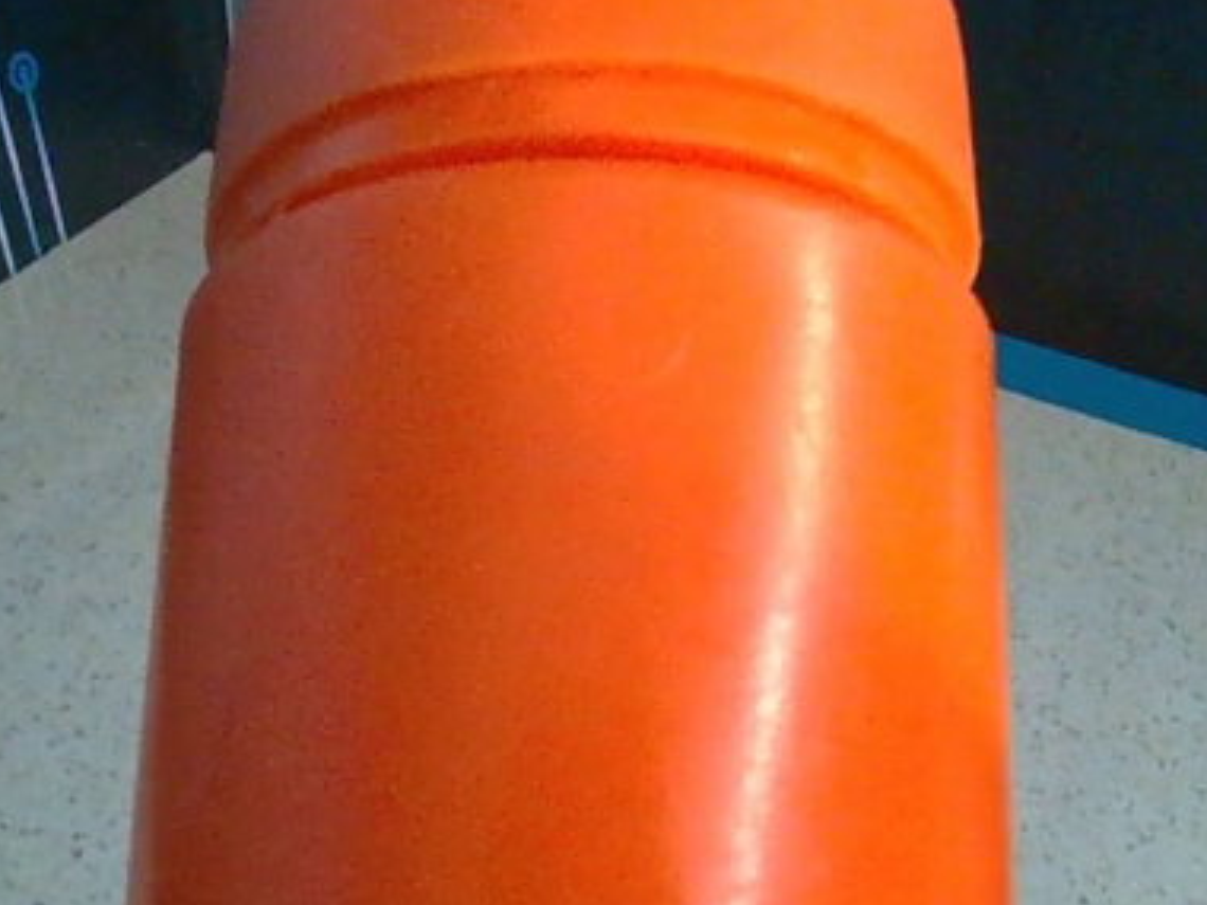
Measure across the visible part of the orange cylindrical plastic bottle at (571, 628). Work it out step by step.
Real span ≈ 4.6 cm
Endpoints: (157, 628), (1005, 628)
Apparent span = 1005 − 157 = 848 px
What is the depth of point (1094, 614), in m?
0.480
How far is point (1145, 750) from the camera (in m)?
0.432
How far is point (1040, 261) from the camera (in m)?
0.600
